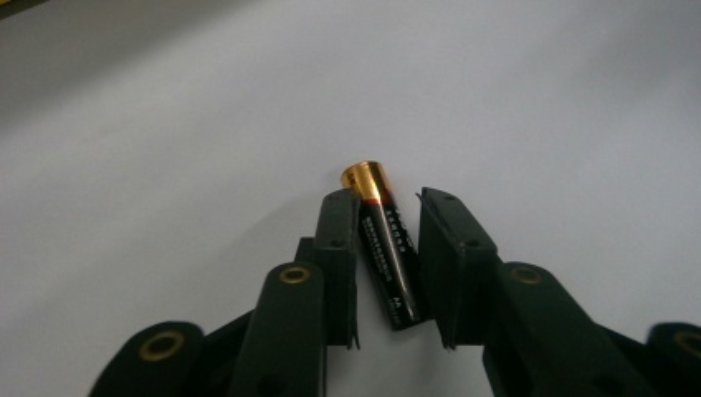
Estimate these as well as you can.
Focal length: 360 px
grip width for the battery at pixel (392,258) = 12mm.
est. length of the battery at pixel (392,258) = 47mm.
